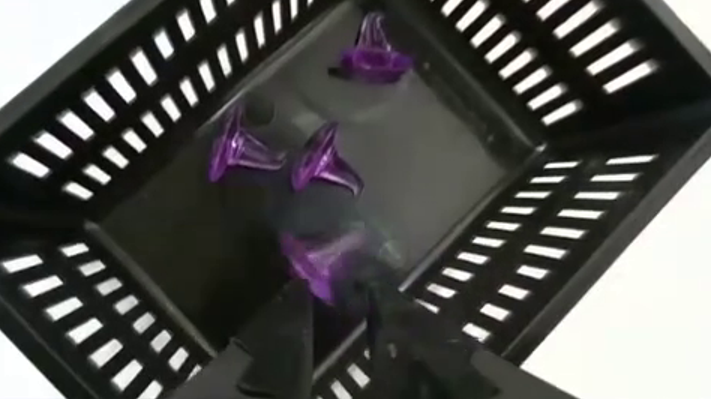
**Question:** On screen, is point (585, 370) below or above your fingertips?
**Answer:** below

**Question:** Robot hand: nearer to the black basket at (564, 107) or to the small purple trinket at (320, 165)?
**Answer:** small purple trinket

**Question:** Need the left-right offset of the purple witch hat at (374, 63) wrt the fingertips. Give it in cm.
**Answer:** 1.4 right

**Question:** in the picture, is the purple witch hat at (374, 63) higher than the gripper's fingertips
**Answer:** yes

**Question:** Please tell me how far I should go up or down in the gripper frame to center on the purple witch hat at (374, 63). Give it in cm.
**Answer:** 4.9 up

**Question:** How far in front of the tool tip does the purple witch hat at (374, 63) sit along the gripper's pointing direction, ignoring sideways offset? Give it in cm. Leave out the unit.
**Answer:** 6.6

